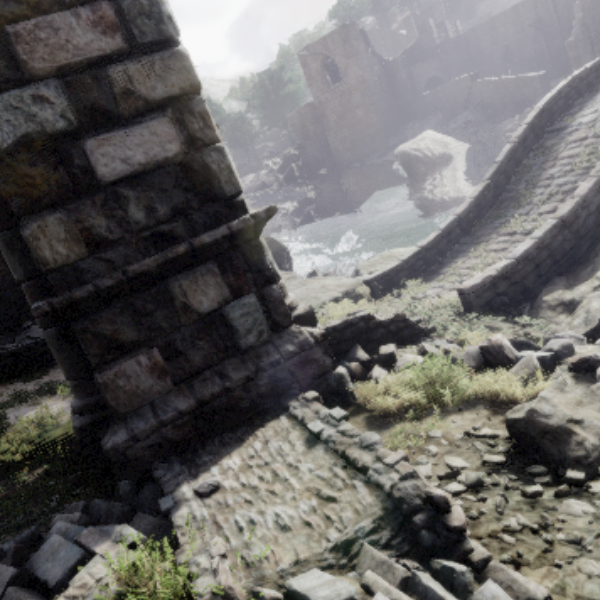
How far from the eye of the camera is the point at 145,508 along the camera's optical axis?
5.68m

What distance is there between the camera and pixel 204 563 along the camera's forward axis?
419 cm

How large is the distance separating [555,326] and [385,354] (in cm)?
397

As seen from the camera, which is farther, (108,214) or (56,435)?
(56,435)

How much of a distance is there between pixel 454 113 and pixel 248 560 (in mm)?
46255

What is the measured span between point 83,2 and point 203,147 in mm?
1997

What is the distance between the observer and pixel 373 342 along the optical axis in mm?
8796

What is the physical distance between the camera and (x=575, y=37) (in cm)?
3187

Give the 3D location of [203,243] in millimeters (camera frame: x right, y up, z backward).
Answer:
(-1162, 672, -6349)

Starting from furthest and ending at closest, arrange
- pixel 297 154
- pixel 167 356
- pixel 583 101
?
1. pixel 297 154
2. pixel 583 101
3. pixel 167 356

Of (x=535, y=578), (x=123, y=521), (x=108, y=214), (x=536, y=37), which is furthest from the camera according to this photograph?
(x=536, y=37)

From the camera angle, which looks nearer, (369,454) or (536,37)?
(369,454)

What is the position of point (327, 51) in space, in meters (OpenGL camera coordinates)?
(2.44, 22.69, -49.08)

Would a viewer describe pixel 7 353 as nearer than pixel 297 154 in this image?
Yes

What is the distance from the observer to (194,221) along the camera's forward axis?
651 centimetres

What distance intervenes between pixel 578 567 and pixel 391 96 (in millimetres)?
52011

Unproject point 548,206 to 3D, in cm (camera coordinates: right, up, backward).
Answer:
(615, 233, -1371)

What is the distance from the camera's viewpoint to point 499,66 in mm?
50242

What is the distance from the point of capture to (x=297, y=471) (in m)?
5.30

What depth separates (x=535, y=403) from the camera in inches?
210

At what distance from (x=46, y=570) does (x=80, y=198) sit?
148 inches

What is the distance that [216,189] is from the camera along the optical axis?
257 inches

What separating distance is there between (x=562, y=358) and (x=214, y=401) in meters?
4.80
